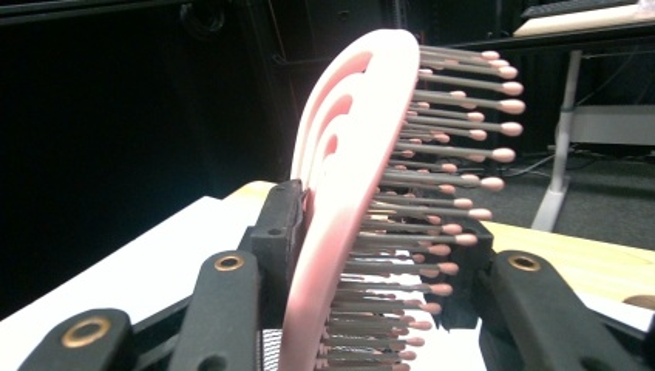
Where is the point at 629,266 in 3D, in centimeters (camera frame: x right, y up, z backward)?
(26.8, -7.1, -29.4)

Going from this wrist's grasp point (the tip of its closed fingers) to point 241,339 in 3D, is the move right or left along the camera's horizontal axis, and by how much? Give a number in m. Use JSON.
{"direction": "left", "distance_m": 0.022}

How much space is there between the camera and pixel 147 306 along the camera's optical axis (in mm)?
343

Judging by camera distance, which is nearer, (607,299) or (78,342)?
(78,342)

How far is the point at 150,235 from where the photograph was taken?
0.467 m

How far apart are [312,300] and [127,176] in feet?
3.862

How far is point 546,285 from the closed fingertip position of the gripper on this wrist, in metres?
0.059

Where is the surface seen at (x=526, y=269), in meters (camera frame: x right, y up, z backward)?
(0.042, -0.018, -0.070)

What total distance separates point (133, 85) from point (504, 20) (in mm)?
1300

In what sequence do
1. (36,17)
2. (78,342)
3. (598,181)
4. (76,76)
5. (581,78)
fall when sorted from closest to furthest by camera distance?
(78,342) < (36,17) < (76,76) < (581,78) < (598,181)

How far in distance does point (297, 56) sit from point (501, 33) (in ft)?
2.510

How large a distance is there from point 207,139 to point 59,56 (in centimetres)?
49.4

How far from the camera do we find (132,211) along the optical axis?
1.091 metres

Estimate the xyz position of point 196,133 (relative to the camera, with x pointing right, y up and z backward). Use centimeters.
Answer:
(-47.2, 19.4, -122.6)

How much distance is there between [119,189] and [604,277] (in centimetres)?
117.6

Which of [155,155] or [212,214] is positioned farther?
[155,155]

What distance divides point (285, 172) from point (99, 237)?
2.362ft

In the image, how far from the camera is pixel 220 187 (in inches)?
52.89

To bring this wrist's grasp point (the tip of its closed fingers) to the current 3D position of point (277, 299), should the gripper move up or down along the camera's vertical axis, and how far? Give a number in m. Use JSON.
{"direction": "down", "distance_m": 0.017}

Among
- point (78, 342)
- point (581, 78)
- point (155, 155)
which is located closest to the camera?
point (78, 342)

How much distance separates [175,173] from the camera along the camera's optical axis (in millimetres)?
1188

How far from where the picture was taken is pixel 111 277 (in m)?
0.397

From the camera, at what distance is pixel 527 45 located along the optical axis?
794mm

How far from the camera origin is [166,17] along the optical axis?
106.8 cm

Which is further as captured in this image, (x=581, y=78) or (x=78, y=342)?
(x=581, y=78)

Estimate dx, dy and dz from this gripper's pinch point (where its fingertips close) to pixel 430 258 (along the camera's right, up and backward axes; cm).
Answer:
(1.7, -1.0, 2.8)

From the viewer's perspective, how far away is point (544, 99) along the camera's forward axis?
1489mm
